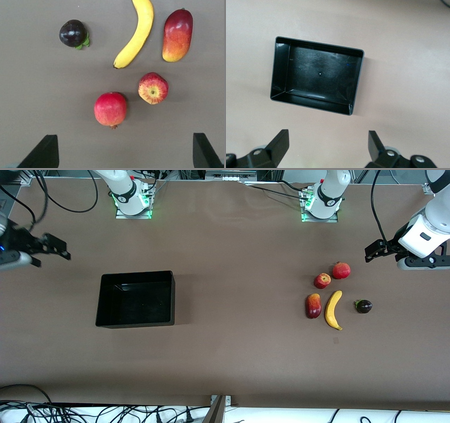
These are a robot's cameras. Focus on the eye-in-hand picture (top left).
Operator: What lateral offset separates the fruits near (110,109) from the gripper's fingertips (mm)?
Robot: Something like 61 millimeters left.
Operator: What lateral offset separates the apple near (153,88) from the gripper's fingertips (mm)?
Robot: Something like 35 millimeters right.
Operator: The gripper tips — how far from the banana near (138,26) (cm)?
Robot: Approximately 37.4 centimeters.
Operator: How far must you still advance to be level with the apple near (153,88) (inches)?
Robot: Around 13.4 inches to go.
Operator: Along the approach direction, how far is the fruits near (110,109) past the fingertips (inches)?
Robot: I'd say 13.7 inches.
